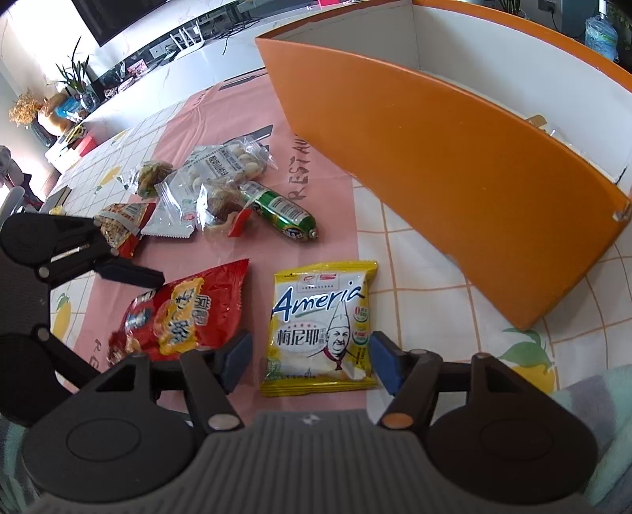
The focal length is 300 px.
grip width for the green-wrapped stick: 2.1 cm
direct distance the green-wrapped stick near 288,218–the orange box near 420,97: 12.3 cm
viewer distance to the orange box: 10.9 cm
